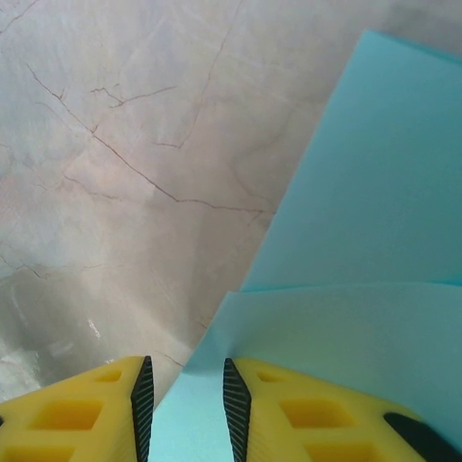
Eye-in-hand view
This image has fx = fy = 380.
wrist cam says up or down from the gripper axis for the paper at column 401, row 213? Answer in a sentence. To point straight at the paper at column 401, row 213, the robot's hand shifts in its camera picture up.
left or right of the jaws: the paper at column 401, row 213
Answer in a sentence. Aligning the TCP with the paper at column 401, row 213 requires a shift to the right.
